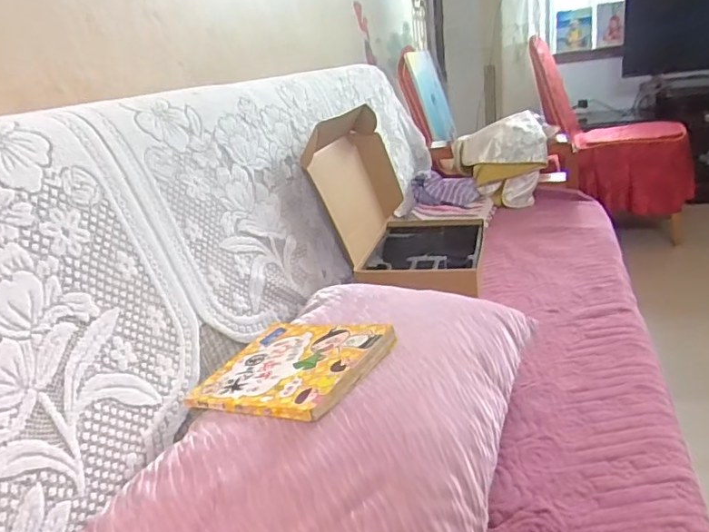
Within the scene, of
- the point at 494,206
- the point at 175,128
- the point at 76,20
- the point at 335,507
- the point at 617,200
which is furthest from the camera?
the point at 617,200

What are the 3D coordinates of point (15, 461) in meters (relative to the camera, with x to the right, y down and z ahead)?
(-0.303, 0.175, 0.487)

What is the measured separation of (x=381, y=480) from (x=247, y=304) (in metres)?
0.436

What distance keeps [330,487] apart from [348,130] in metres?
1.040

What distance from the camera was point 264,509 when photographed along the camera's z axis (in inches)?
18.54

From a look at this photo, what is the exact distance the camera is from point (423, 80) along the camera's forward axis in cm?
230.4

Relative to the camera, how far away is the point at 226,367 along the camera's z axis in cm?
72.2

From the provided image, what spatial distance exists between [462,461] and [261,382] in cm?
24.6

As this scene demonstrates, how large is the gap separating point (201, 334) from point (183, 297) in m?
0.059

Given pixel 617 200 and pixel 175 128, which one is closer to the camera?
pixel 175 128

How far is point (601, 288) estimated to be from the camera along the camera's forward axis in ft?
3.781

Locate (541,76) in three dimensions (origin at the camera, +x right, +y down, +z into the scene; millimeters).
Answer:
(899, -910, 2618)

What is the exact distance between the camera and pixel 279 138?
107.4 cm

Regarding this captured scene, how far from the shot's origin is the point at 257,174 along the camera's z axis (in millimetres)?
971

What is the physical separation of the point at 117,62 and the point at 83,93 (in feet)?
0.397

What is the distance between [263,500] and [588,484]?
1.313ft

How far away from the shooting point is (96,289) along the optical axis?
0.610 meters

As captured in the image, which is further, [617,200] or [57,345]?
[617,200]

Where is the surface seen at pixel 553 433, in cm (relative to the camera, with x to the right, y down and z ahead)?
(27.1, 22.8, 74.2)

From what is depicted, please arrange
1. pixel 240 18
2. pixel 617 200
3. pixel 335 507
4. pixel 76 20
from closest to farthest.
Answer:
pixel 335 507
pixel 76 20
pixel 240 18
pixel 617 200

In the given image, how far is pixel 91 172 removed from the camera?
0.644m

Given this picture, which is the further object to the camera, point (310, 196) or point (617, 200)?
point (617, 200)

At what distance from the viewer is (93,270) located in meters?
0.613
